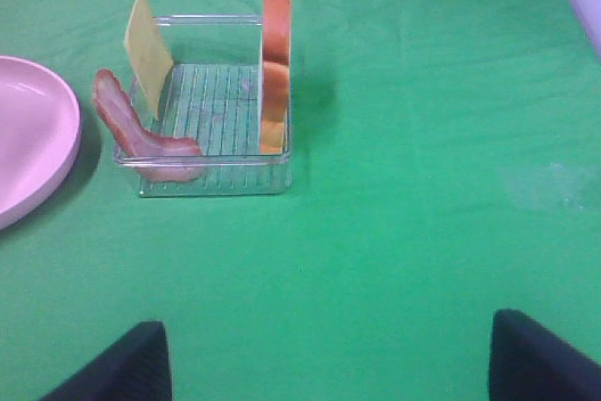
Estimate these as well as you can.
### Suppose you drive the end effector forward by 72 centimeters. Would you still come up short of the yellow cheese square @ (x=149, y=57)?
no

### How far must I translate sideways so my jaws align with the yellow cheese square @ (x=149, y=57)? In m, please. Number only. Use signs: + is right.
-0.145

